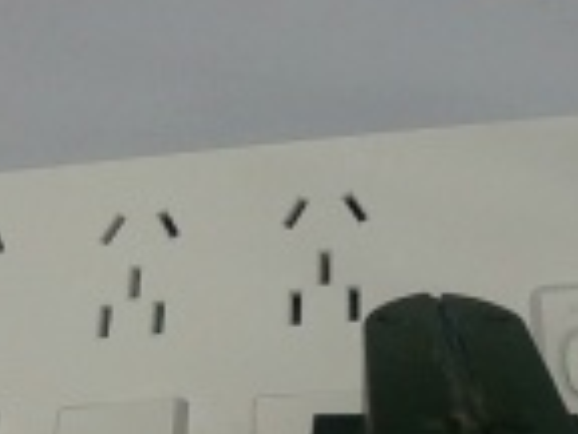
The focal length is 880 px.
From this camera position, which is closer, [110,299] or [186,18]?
[110,299]

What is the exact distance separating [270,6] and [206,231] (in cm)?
9.0

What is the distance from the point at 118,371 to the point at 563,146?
10.9 centimetres

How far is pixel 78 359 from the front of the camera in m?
0.194

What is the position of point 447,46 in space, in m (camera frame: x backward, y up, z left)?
(-0.241, 0.046, -0.044)

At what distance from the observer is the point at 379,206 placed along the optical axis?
0.636ft

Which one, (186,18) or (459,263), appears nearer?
(459,263)

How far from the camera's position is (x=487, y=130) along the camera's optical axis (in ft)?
0.644

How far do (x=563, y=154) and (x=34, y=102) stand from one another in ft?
0.513

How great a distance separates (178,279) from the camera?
0.647 ft

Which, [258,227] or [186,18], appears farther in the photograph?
[186,18]

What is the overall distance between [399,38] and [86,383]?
0.414ft

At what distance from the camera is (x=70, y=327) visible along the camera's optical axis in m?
0.198

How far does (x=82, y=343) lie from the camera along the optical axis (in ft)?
0.641

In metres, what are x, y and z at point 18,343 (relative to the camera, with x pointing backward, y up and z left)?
(-0.199, -0.029, 0.060)

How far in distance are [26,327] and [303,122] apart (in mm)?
90

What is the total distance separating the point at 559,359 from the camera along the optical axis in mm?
166

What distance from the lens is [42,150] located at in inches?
10.15

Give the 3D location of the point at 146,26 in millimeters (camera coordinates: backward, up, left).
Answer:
(-271, 56, 41)

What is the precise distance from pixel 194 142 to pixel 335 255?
7.1 centimetres

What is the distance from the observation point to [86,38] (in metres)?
0.274
